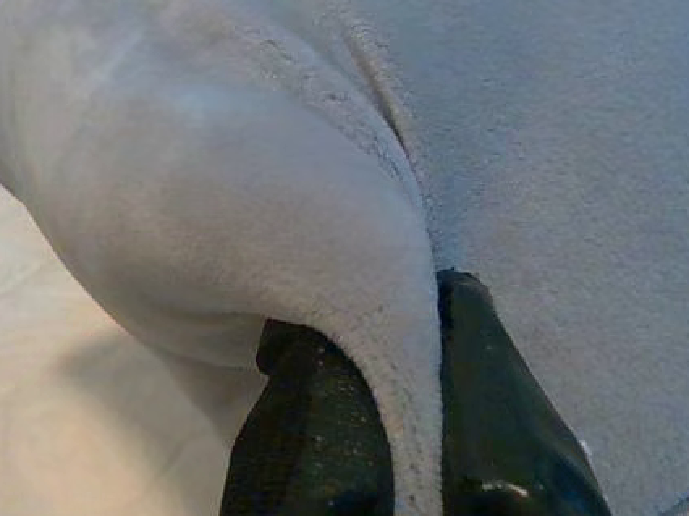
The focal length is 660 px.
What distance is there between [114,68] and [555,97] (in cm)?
7.8

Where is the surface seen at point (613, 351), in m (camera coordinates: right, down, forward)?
(0.038, 0.013, 0.095)

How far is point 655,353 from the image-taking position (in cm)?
9.5

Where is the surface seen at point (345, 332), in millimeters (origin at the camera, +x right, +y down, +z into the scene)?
(0, 7, 66)

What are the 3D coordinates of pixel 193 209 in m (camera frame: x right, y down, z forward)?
(-0.019, -0.006, 0.082)

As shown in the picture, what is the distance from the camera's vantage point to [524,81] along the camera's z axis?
0.374 ft

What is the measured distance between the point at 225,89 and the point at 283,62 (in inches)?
0.42

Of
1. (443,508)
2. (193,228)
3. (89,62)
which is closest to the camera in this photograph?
(443,508)

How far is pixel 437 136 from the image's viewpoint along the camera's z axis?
10.6cm

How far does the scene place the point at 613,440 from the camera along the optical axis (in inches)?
3.49

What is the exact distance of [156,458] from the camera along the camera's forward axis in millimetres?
353

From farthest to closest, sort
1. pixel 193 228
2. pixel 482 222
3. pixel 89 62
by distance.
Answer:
1. pixel 89 62
2. pixel 482 222
3. pixel 193 228

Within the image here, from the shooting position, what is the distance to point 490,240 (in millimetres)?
102

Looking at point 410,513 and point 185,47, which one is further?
point 185,47

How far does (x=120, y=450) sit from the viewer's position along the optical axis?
35.9 centimetres

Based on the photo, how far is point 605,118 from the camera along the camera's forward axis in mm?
112

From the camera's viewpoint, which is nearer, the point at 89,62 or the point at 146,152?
the point at 146,152

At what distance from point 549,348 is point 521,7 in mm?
62

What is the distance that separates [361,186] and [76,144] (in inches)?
2.48

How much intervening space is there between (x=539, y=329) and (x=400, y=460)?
43mm

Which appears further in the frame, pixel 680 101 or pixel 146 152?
pixel 680 101

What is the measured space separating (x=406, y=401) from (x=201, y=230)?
0.033 metres

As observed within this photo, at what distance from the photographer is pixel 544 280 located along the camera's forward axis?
100 mm
